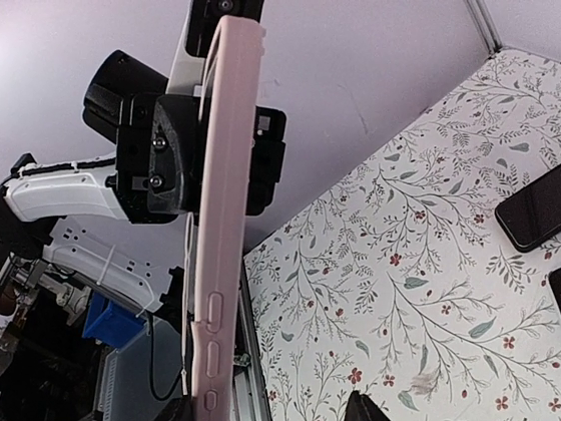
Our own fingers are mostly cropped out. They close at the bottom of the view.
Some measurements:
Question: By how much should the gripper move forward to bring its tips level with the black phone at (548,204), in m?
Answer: 0.223 meters.

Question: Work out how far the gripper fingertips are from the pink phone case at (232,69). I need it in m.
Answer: The gap is 0.098 meters.

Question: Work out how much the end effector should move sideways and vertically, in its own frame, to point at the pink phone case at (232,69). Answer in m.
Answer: Move 0.010 meters left and 0.093 meters up.

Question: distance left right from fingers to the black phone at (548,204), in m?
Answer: About 0.327 meters right.

